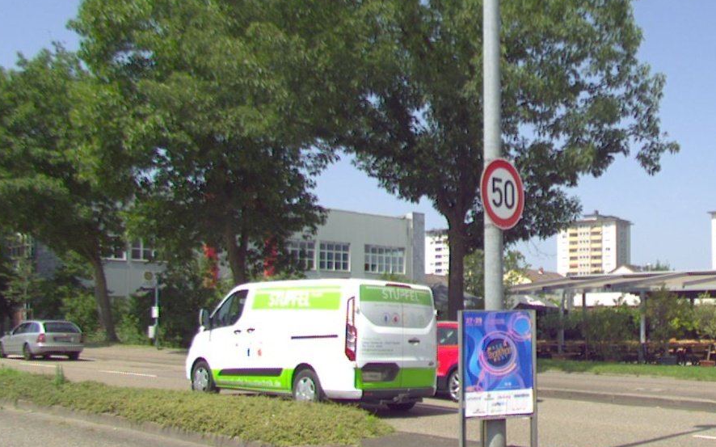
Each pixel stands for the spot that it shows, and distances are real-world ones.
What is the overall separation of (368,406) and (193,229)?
78.0 ft

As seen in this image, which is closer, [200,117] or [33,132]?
[200,117]

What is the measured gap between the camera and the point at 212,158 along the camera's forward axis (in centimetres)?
2753

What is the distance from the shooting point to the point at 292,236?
30.9m

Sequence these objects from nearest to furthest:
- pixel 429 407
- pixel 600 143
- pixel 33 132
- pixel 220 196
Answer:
1. pixel 429 407
2. pixel 600 143
3. pixel 220 196
4. pixel 33 132

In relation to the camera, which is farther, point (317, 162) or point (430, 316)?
point (317, 162)

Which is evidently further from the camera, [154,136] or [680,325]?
[154,136]

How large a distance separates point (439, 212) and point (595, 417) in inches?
495

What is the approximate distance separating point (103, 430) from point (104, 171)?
70.3ft

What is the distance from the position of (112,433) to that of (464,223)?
16.1 meters

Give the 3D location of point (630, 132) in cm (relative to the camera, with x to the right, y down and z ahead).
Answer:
(729, -242, 2095)

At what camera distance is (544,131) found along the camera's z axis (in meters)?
19.2

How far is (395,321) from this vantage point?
34.3ft

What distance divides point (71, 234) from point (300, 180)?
1385cm

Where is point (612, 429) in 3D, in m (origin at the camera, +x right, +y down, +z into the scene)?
(3.45, 2.72, 10.43)

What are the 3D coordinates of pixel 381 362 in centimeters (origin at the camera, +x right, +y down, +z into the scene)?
(32, 175, 1048)

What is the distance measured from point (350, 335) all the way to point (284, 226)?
23521 mm

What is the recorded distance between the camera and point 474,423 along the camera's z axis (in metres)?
11.4

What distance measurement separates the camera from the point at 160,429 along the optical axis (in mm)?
9708

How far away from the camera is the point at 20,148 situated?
130 ft

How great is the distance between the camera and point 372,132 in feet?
73.5

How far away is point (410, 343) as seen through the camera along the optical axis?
33.9 ft

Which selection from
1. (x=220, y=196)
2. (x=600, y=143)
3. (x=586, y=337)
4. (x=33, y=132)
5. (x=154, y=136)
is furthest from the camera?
(x=33, y=132)
